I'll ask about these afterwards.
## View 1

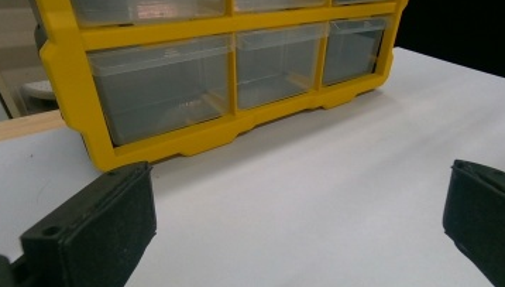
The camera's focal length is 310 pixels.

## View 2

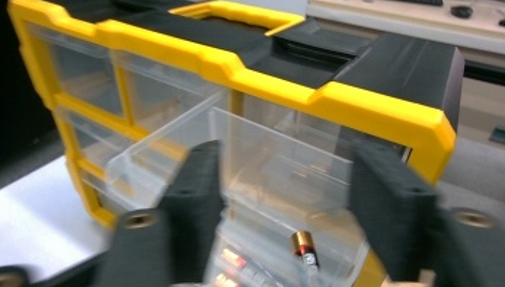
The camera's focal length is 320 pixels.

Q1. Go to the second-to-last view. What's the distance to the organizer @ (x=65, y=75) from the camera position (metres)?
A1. 0.211 m.

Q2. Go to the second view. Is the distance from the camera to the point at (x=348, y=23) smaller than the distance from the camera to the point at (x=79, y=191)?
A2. No.

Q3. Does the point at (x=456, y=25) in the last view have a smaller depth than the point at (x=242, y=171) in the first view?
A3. No.

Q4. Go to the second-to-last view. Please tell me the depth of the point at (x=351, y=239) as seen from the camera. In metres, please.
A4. 0.215 m.

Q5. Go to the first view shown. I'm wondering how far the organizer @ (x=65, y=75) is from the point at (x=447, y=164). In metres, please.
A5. 0.334 m.

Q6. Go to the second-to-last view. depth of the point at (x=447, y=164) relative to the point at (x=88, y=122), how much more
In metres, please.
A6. 0.060 m.

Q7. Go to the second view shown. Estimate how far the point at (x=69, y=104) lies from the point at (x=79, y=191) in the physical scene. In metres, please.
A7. 0.149 m.

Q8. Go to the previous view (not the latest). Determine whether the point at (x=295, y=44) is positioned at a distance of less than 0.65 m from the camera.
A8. Yes.

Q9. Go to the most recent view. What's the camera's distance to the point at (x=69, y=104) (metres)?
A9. 0.357 m.

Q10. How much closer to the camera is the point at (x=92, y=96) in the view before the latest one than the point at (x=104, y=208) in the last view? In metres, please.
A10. 0.246 m.

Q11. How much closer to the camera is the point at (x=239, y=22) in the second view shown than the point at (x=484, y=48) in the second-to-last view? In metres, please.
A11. 0.484 m.

